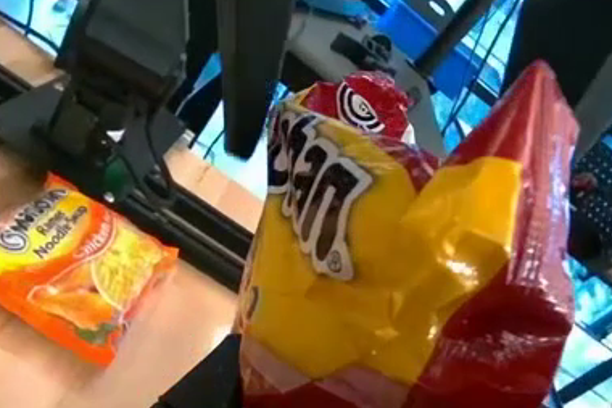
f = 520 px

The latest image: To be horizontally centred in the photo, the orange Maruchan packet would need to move right.
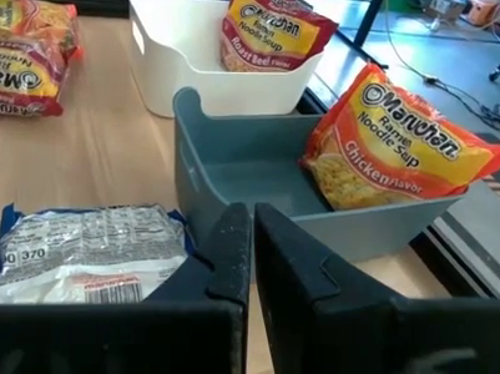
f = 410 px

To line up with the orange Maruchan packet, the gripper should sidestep right.
